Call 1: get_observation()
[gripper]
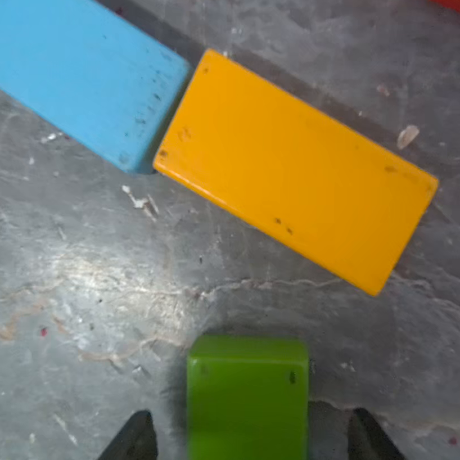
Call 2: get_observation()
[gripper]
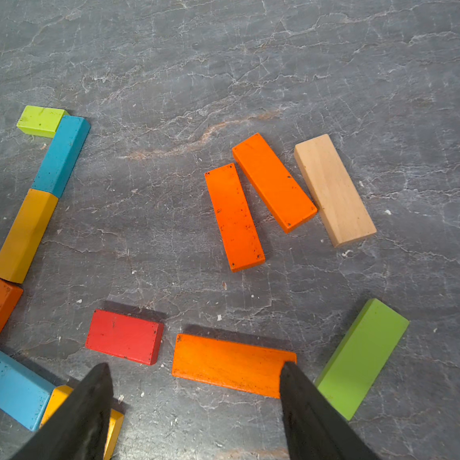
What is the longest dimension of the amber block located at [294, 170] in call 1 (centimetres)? That's around 6.0cm.
